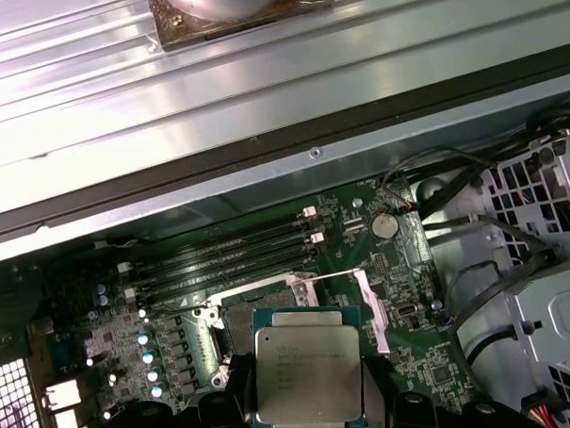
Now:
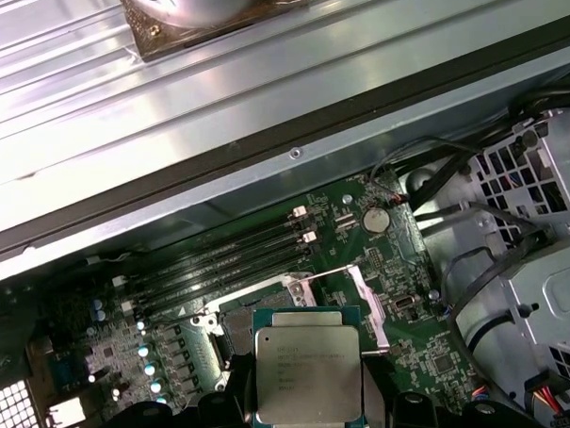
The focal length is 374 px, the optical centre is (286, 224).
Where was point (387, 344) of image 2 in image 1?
[387, 350]
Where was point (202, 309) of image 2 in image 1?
[204, 302]
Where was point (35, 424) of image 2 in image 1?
[31, 403]
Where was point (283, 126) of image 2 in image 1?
[304, 125]
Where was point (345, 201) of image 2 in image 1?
[355, 204]
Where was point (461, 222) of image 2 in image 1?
[468, 235]
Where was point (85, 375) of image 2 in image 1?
[83, 358]
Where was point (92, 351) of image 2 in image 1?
[92, 335]
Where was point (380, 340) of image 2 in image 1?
[380, 346]
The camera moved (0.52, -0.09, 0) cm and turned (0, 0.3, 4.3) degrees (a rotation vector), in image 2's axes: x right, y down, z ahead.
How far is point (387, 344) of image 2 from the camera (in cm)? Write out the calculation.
Same point in image 1: (387, 350)
Lens distortion: small
With the camera's turn undone = (387, 350) rotated by (0, -0.3, -4.3) degrees = (394, 342)
Shift in x = 394 - 387 = 7 px, too small to triangulate
Depth by eye ≈ 28.9 cm
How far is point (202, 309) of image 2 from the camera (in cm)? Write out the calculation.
Same point in image 1: (204, 302)
Lens distortion: small
With the camera's turn undone = (204, 302) rotated by (0, -0.3, -4.3) degrees = (208, 308)
Shift in x = 208 - 202 = 6 px, too small to triangulate
Depth by eye ≈ 29.2 cm
